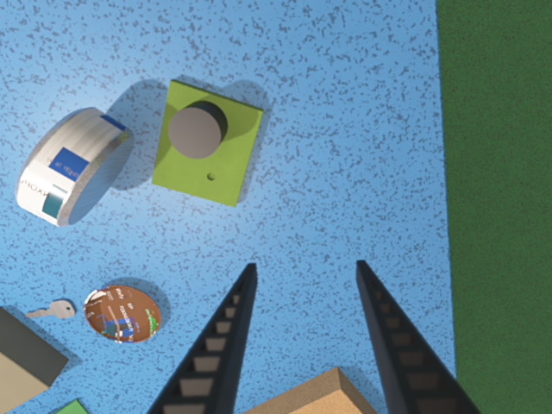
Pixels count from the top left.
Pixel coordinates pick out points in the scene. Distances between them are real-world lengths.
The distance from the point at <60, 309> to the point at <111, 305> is 5 cm.
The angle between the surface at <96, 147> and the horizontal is 53°.
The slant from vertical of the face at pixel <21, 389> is 90°.
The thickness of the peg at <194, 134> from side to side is 4 cm.
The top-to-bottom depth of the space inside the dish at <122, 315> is 1 cm.
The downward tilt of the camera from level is 65°.
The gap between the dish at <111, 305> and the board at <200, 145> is 11 cm.
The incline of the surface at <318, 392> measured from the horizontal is 90°.
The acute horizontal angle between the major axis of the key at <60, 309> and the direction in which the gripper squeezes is 8°.
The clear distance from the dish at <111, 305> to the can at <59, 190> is 9 cm.
